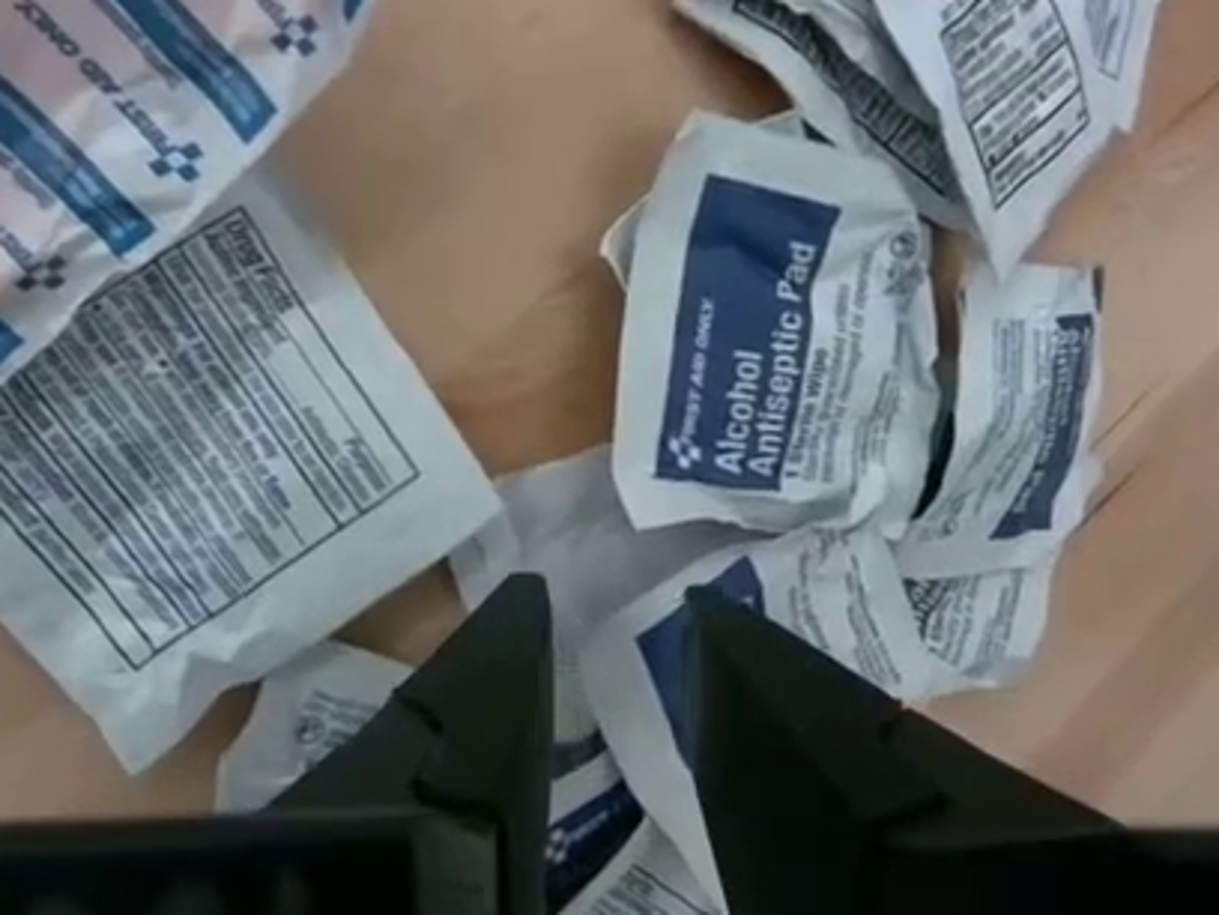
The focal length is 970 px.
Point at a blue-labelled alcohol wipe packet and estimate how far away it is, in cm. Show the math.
Position in the image: (775, 354)
Opposite edges: (766, 529), (798, 138)
Apparent size = sqrt((798 - 766)^2 + (529 - 138)^2) = 392 px
Real size ≈ 5.0 cm
Distance from the camera = focal length * real size / apparent size = 970 * 5.0 / 392 = 12.4 cm
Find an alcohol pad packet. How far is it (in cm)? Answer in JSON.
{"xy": [210, 476], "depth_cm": 10.2}
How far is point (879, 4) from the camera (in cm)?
11.1
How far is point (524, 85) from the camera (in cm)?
10.8
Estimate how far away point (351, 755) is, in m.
0.07
